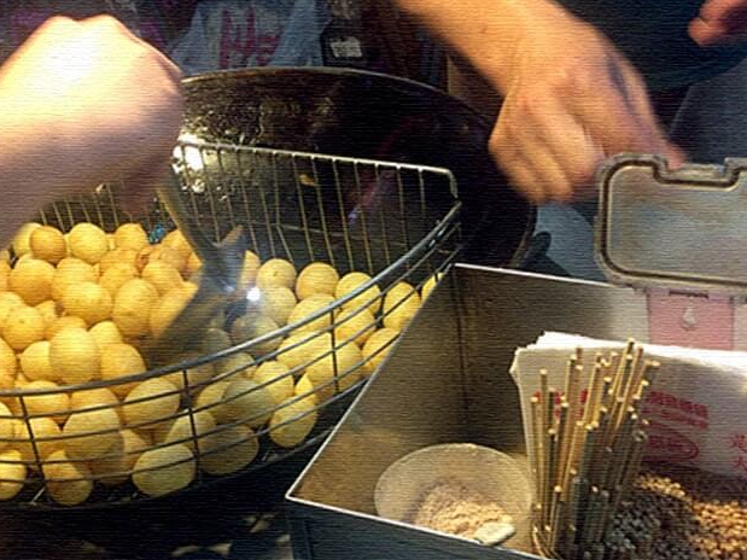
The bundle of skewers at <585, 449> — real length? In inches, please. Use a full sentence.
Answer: End to end, the bundle of skewers at <585, 449> spans about 5.0 in.
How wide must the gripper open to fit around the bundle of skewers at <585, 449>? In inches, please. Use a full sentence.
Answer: Edge to edge, the bundle of skewers at <585, 449> spans 2.5 in.
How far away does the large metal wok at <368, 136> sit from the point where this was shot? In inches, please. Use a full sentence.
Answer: The estimated depth of the large metal wok at <368, 136> from the camera is 39.9 in.
